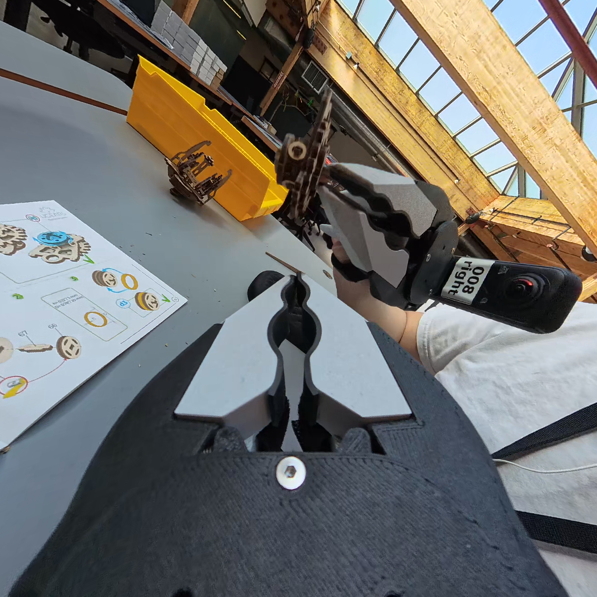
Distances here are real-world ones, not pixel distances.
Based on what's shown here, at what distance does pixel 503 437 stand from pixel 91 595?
1.059 ft

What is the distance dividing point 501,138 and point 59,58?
4.94 metres

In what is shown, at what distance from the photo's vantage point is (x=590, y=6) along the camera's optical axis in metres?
3.67

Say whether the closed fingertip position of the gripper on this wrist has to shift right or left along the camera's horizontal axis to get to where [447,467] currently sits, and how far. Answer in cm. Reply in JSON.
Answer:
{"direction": "right", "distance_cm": 3.3}

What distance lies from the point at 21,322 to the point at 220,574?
186mm

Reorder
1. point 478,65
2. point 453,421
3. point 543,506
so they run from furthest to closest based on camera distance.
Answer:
point 478,65, point 543,506, point 453,421

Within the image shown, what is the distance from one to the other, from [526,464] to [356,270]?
0.759 feet

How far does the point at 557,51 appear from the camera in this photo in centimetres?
369.8

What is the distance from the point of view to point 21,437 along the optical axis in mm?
119

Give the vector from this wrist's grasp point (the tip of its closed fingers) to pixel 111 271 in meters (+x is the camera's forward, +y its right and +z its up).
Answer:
(0.061, -0.159, 0.008)

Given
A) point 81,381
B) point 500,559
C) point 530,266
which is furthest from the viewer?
point 530,266

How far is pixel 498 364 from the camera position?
299mm

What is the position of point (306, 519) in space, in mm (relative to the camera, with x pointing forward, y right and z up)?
(44, 1, -39)

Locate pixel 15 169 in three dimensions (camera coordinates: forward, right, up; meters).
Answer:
(0.220, -0.248, 0.113)

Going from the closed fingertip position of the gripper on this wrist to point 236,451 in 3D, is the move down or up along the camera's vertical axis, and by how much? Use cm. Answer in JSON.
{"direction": "down", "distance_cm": 4.9}

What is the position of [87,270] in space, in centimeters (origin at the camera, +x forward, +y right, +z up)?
(20.0, -16.8, 2.2)

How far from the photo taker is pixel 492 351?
317 mm

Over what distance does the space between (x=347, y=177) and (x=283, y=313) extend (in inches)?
3.19

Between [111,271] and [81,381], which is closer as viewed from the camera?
[81,381]

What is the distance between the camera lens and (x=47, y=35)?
7.910 ft

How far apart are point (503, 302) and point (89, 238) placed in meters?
0.34

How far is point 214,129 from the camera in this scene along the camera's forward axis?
0.42m

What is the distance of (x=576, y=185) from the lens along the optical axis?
11.756 ft

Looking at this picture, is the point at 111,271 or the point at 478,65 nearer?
the point at 111,271

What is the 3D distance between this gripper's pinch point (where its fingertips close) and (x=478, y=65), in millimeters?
4865

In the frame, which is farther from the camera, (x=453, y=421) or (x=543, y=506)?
(x=543, y=506)

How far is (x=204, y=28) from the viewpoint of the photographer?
481.0cm
